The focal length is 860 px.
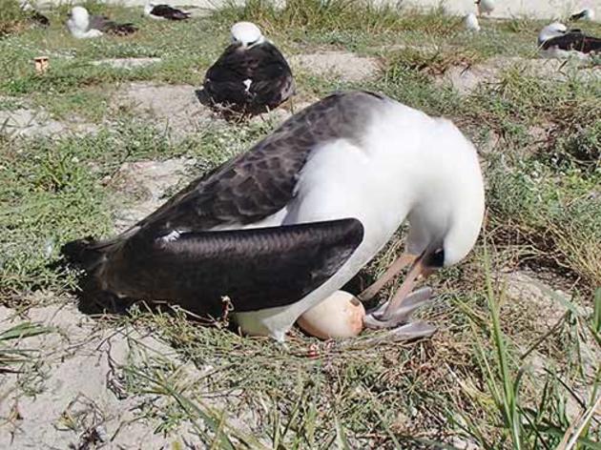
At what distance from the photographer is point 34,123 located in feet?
18.6

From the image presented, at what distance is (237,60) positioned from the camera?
652 cm

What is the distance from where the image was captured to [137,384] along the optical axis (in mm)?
3217

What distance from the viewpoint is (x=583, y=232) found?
431 centimetres

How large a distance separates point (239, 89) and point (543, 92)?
2.18 m

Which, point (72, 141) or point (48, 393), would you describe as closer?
point (48, 393)

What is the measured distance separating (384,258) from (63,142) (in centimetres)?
229

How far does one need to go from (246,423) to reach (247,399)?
0.35 feet

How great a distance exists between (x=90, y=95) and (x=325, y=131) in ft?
10.6

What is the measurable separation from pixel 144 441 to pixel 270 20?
688 cm

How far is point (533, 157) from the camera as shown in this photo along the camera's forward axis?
559 cm

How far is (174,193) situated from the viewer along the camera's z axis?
4840 millimetres

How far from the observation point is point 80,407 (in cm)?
319

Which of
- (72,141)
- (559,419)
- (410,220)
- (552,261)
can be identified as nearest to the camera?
(559,419)

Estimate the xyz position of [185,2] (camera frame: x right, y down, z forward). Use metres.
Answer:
(-2.11, -4.09, 15.70)

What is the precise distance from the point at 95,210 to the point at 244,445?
2051mm

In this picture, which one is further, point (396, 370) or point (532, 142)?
point (532, 142)

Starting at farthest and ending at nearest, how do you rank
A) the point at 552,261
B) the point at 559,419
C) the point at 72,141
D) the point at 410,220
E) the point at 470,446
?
1. the point at 72,141
2. the point at 552,261
3. the point at 410,220
4. the point at 470,446
5. the point at 559,419

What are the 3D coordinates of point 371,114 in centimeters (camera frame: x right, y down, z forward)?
(29, -44, 344)

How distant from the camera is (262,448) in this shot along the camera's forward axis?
282 cm

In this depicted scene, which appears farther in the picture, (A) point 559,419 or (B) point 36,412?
(B) point 36,412

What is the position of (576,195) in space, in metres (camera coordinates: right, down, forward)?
(1.57, -0.17, 4.86)

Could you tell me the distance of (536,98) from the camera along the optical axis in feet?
19.8
